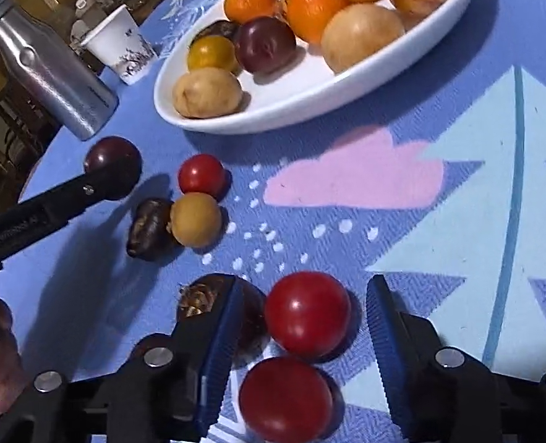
Q1. How far away from the viewer does the red cherry tomato at column 308, row 323 sit?
A1. about 4.7 inches

Q2. Could you estimate how far pixel column 241, row 125 is from the camera?
A2. about 7.0 inches

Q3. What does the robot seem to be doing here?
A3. It seems to be picking up small round fruits or vegetables from the table, perhaps to sort them or put them in the dish.

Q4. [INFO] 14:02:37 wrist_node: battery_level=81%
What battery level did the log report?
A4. The log reported a battery level of 81%.

Q5. how much behind pixel column 418, row 340 is pixel column 514, row 56
A5. about 2.7 inches

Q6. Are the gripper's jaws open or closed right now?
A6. The gripper at the bottom of the view is open, with a gap between its two black fingers.

Q7. Determine whether pixel column 303, row 289 is located at a distance greater than 2 inches from the camera. Yes or no?
A7. yes

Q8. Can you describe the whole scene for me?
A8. Small round items in red, brown and dark colours lie on a blue patterned cloth, with black gripper fingers reaching in among them. A white dish at the top holds more round produce in orange, tan and dark tones, and another black arm at the left has a dark round item at its tip. A metal bottle and a white patterned cup are at the upper left.

